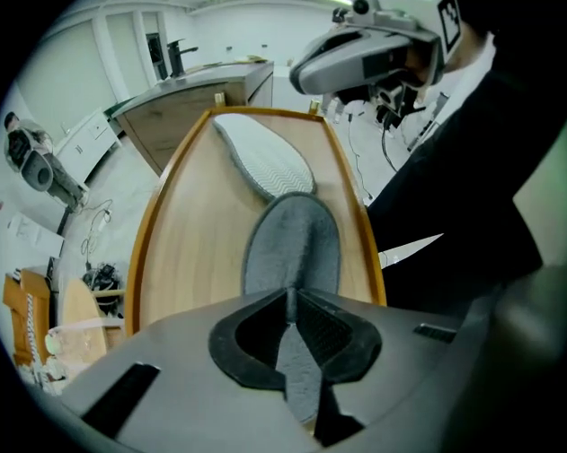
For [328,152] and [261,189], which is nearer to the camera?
[261,189]

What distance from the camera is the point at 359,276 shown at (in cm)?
15.4

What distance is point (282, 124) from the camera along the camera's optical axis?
0.867 feet

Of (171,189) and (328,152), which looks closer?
(171,189)

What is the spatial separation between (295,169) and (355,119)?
278.1 cm

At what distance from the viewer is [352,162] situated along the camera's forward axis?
1.305m

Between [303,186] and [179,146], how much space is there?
22.5cm

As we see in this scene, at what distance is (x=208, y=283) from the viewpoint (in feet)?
0.424

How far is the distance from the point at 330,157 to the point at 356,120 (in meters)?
2.656

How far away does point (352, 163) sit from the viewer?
129.9 centimetres

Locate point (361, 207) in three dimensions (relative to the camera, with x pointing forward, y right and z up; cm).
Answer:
(18.9, 11.9, 2.9)

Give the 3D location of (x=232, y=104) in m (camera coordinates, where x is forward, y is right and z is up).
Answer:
(0.267, -0.134, 0.313)

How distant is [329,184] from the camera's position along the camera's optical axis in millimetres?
208

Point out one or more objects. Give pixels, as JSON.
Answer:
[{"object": "gray slipper", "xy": [294, 248]}]

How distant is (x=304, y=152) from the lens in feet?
0.757

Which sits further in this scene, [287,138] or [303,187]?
[287,138]

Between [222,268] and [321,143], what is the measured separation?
29.0 cm

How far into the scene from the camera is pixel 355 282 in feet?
0.495
